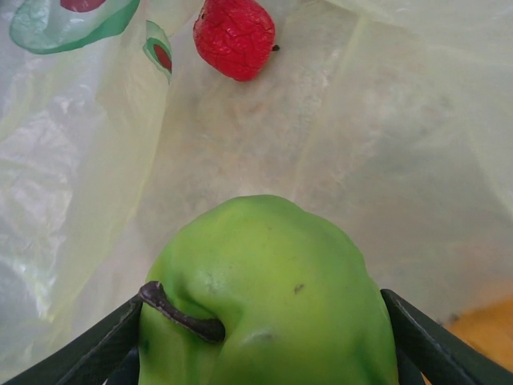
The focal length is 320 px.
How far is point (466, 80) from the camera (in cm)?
20.7
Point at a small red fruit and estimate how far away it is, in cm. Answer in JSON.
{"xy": [234, 30], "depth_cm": 23.7}
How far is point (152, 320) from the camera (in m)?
0.076
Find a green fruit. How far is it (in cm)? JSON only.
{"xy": [259, 264], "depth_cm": 6.6}
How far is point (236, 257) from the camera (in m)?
0.068
